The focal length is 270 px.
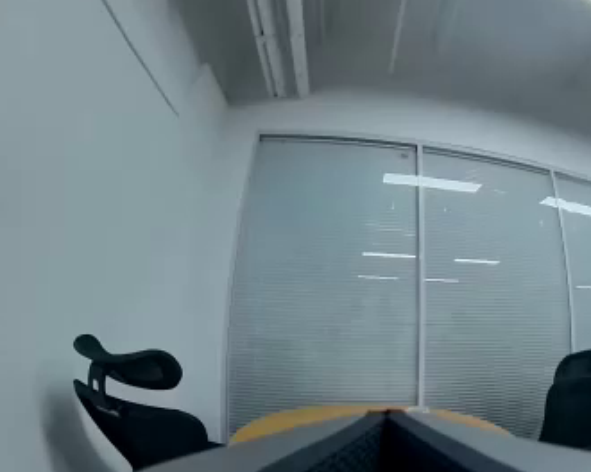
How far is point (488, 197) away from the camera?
1.390 metres

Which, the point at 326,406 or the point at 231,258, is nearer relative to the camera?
the point at 326,406

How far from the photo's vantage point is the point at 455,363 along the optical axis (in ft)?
3.701

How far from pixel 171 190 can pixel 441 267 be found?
1432mm

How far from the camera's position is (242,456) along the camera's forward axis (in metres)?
0.064

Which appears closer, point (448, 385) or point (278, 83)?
point (448, 385)

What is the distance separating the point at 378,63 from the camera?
1.797m

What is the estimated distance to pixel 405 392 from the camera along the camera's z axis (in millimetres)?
1145

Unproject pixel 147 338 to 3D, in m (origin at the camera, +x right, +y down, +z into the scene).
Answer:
(-0.664, 0.415, 1.126)

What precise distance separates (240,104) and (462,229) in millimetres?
1637

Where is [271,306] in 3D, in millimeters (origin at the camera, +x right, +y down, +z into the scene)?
(-135, 363, 1409)

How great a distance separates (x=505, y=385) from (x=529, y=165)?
58.49 inches

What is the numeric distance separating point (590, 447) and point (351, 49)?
2.718 m

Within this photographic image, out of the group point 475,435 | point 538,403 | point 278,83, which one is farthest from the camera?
point 278,83

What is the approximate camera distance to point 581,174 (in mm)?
1300

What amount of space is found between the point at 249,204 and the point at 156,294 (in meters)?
0.687

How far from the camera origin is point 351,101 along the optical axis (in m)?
1.719

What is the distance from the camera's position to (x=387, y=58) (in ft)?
5.920

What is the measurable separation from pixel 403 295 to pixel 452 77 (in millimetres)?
1682

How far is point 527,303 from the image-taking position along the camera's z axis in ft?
3.739

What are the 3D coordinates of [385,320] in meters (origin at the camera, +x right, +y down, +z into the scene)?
(0.453, 0.437, 1.284)

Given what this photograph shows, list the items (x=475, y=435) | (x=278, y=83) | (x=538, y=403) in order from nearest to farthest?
1. (x=475, y=435)
2. (x=538, y=403)
3. (x=278, y=83)

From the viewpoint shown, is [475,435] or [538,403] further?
[538,403]
